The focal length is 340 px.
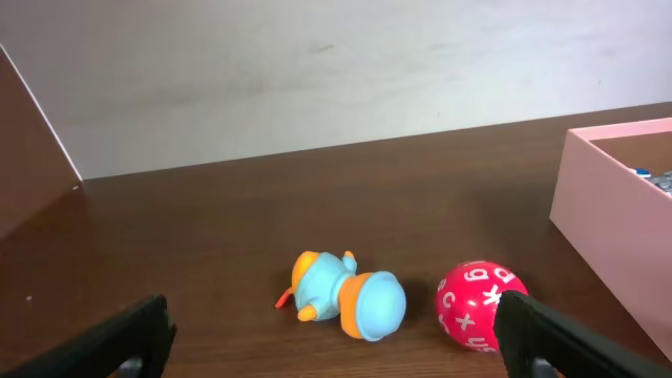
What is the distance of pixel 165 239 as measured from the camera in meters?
0.443

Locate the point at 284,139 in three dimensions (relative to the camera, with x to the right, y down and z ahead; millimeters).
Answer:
(-98, -92, 621)

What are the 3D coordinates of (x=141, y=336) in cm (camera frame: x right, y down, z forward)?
(-4.7, 3.5, 8.1)

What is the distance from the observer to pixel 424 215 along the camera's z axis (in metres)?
0.402

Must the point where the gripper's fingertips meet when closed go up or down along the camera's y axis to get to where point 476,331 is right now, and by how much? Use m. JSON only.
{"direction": "down", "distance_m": 0.061}

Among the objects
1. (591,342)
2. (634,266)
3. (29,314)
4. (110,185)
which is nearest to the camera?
(591,342)

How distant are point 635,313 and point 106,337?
0.331m

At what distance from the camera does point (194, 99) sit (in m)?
0.590

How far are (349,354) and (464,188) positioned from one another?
26.6 cm

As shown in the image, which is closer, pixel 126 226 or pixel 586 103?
pixel 126 226

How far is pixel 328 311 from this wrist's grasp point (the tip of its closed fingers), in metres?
0.196

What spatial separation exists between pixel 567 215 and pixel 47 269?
1.990 feet

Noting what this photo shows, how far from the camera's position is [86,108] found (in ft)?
1.975

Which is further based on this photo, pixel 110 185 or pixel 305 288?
pixel 110 185

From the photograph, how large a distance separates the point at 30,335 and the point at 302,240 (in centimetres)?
28.4

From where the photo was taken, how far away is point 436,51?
0.546 m

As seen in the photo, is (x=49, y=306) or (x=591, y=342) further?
(x=49, y=306)

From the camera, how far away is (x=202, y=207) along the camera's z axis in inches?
19.77

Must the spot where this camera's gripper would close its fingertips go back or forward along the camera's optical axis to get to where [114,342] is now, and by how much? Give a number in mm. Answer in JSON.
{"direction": "back", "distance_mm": 24}

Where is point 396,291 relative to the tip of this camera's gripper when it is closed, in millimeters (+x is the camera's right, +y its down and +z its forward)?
(46, 44, 167)

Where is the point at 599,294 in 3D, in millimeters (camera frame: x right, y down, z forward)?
(214, 86, 276)

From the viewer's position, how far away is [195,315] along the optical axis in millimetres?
324

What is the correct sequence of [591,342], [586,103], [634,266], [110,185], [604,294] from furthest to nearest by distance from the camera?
[110,185], [586,103], [604,294], [634,266], [591,342]

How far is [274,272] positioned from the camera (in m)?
0.360

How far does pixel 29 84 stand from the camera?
58.5 cm

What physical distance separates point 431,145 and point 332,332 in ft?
1.221

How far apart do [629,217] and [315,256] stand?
24.2 cm
